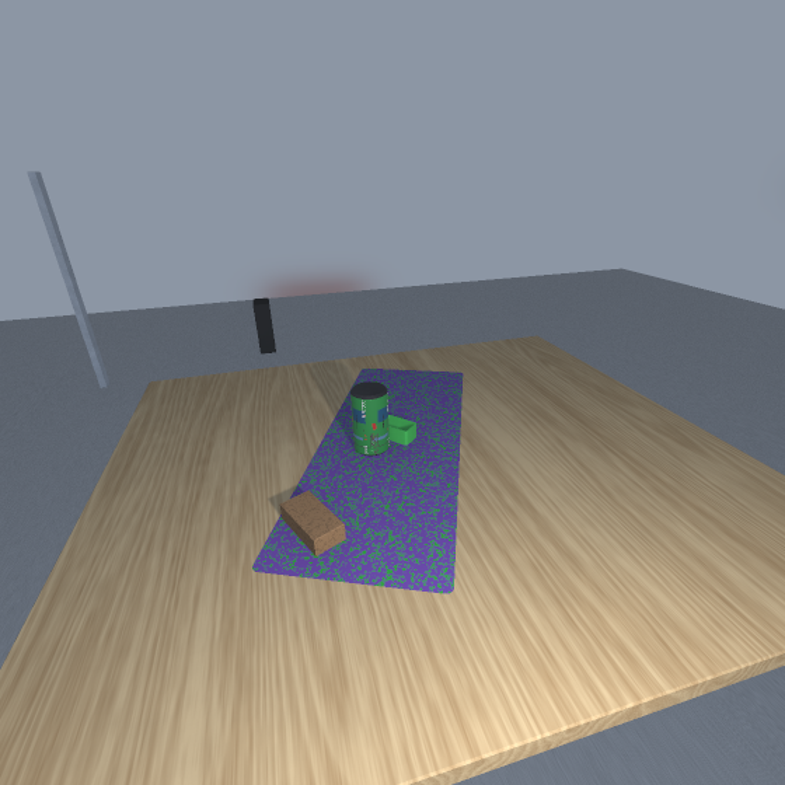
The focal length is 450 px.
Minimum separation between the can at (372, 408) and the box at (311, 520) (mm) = 150
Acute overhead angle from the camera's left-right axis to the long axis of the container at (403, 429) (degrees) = 33
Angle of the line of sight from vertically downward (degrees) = 64
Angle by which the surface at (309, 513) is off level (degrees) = 0
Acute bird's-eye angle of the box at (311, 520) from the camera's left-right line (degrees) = 50
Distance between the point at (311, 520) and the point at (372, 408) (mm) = 222
